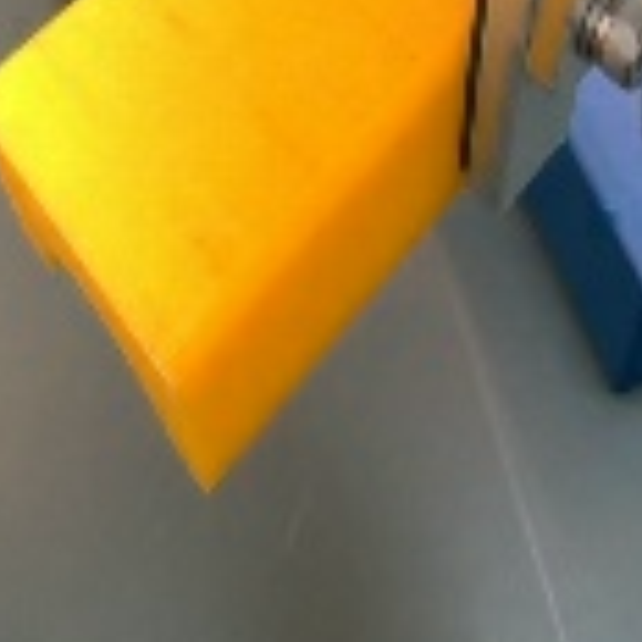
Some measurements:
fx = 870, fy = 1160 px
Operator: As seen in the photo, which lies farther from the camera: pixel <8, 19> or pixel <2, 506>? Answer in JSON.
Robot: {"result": "pixel <8, 19>"}
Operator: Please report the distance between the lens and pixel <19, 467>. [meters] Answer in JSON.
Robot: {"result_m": 0.307}
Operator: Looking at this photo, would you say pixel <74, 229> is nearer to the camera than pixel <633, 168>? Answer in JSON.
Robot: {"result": true}
